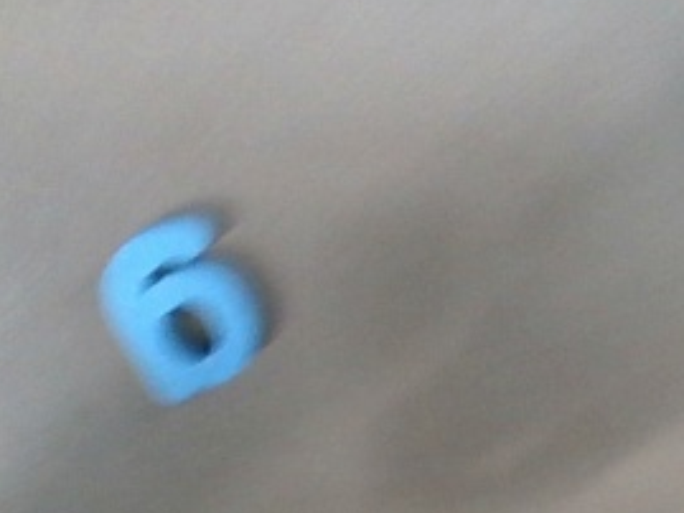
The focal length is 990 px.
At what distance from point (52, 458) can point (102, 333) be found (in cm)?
3.0

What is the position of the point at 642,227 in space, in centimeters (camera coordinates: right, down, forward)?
(5.8, -0.5, 18.8)

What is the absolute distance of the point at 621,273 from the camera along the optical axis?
0.190 metres

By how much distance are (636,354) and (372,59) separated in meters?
0.078

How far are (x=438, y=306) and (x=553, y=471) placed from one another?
44 mm

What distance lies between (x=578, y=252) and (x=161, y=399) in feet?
0.287

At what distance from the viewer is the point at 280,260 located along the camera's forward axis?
0.191m

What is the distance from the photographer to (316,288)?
0.192m

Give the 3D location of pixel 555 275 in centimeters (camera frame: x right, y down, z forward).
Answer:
(4.2, 0.4, 19.0)

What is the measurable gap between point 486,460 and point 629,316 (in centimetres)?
4.1

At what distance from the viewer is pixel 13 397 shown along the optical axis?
19.8cm

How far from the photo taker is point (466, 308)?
7.57 inches

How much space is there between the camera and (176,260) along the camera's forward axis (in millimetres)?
184

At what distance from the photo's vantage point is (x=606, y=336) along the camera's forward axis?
0.193m

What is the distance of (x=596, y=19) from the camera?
179 mm

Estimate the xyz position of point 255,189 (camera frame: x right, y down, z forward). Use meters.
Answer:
(-0.016, -0.012, 0.188)

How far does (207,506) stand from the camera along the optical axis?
0.204 meters

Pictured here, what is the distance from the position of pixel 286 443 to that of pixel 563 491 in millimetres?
59
